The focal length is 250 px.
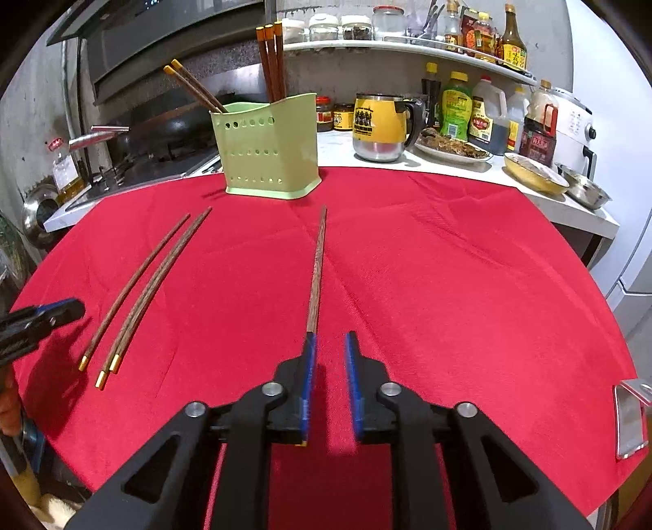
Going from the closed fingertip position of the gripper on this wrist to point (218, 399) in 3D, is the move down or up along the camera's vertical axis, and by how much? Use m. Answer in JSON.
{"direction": "down", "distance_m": 0.039}

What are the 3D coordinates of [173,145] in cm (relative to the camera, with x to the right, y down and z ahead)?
(-43.3, -37.1, 52.8)

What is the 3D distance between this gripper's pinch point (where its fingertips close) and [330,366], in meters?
0.030

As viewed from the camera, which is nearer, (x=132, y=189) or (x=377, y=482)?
(x=377, y=482)

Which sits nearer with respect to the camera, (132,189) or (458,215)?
(458,215)

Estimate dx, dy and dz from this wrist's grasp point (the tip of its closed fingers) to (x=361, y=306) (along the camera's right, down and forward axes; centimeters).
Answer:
(2.3, -1.6, 5.7)

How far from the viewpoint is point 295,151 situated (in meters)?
0.282

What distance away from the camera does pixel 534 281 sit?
19.4cm

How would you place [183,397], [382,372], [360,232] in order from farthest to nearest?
[360,232]
[183,397]
[382,372]

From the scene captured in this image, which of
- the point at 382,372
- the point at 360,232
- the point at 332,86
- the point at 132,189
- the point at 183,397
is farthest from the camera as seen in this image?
the point at 332,86

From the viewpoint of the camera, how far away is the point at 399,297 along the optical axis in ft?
0.624

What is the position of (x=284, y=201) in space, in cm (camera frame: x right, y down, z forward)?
(-5.8, -10.1, 31.4)

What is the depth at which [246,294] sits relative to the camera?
0.653ft

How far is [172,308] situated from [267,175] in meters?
0.207

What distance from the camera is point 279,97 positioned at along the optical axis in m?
0.222

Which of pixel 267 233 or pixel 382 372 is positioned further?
pixel 267 233

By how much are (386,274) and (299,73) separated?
761mm

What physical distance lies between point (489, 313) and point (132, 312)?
31.1 cm

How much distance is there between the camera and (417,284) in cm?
20.0

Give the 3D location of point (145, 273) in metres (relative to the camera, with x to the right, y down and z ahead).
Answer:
(-0.201, -0.005, 0.223)

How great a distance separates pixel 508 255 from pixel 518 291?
5.5 centimetres

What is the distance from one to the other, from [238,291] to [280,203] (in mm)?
154

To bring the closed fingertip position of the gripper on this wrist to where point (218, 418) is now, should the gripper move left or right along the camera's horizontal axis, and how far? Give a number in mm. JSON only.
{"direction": "left", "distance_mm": 35}

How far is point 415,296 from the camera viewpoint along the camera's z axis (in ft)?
0.625

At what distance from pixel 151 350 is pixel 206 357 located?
0.180 ft

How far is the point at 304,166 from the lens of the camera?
1.006ft

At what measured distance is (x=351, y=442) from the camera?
0.381ft
